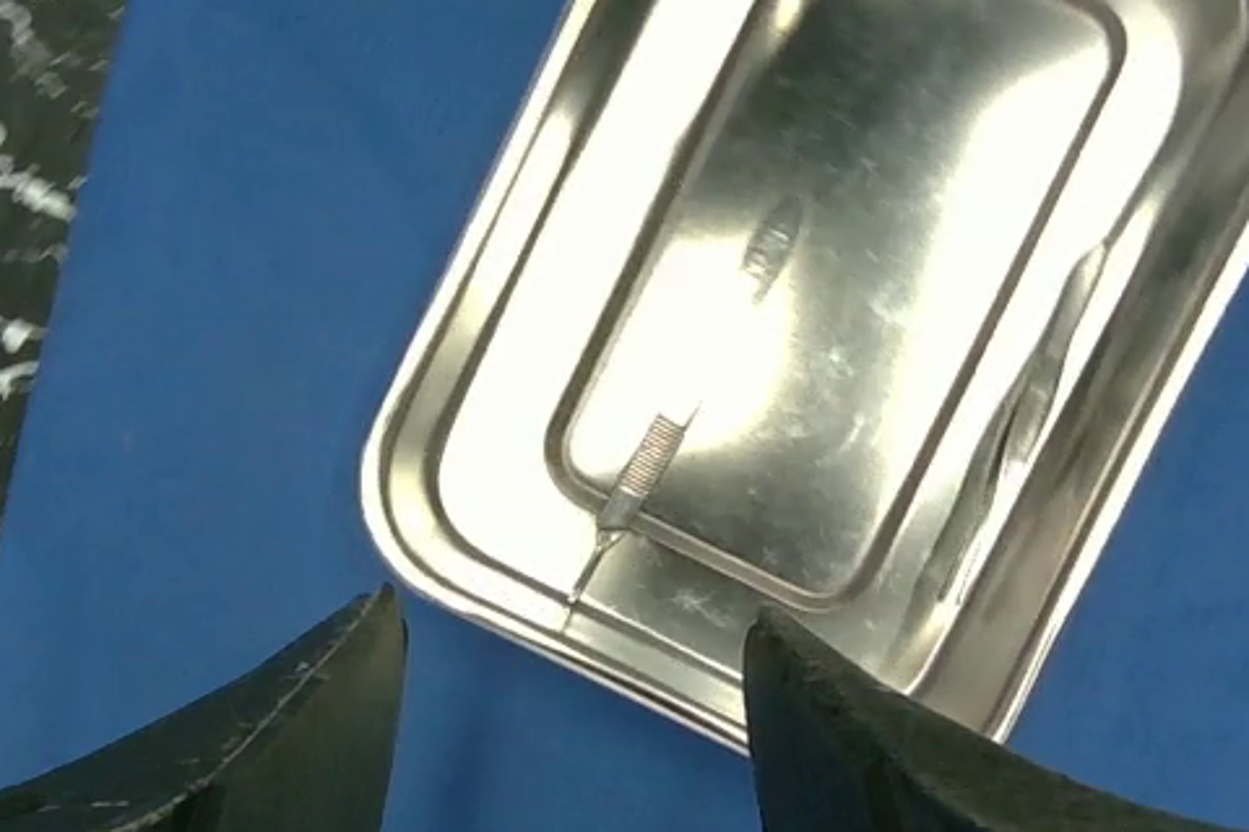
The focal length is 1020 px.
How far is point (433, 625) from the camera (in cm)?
27.5
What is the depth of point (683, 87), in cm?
26.6
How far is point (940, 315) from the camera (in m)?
0.261
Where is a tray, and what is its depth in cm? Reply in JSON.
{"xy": [888, 188], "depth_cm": 26.2}
